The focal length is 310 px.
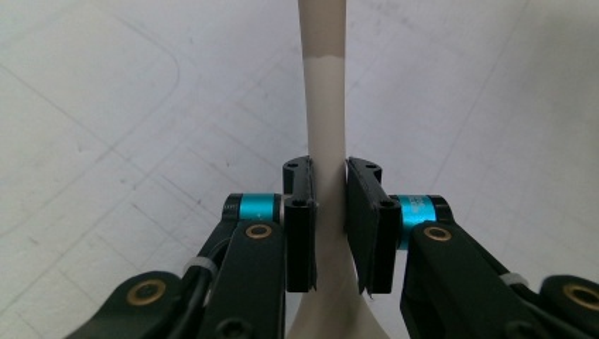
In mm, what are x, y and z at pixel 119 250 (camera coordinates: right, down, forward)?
(-83, 37, 140)

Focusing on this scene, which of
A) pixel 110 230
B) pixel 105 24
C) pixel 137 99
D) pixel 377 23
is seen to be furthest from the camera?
pixel 377 23

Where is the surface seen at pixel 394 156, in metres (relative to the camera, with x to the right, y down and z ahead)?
(0.055, -0.008, 0.178)

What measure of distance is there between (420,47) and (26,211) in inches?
9.94

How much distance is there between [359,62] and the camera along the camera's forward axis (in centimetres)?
20.6

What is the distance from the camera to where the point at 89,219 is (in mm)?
145

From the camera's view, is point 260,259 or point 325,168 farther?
point 325,168

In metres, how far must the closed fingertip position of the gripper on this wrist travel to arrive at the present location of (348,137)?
0.074

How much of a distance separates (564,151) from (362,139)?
13.2 centimetres

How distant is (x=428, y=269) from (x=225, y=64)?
17.3 cm

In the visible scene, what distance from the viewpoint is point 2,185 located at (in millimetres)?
147

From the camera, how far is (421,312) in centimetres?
7.1

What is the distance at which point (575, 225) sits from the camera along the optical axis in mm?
172

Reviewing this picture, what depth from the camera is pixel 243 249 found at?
0.213 feet

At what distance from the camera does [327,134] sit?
94mm

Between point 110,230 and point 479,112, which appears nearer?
point 110,230

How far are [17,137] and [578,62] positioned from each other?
37.2 centimetres

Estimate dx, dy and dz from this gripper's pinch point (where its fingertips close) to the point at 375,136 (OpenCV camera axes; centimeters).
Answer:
(3.5, -2.7, 6.9)

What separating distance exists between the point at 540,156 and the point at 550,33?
0.124 m

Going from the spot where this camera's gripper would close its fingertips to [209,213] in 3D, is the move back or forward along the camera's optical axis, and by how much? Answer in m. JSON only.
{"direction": "forward", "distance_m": 0.039}

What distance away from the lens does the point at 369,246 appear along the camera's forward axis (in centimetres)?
7.8

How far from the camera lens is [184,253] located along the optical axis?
0.143 meters

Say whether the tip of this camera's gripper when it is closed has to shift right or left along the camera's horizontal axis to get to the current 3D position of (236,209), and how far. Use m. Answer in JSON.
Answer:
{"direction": "left", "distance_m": 0.027}

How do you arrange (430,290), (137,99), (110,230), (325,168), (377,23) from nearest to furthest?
(430,290) < (325,168) < (110,230) < (137,99) < (377,23)

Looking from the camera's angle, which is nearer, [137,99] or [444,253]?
[444,253]

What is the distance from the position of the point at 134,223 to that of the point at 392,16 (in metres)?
0.222

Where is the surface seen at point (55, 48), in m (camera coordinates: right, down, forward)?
(-0.148, -0.073, 0.184)
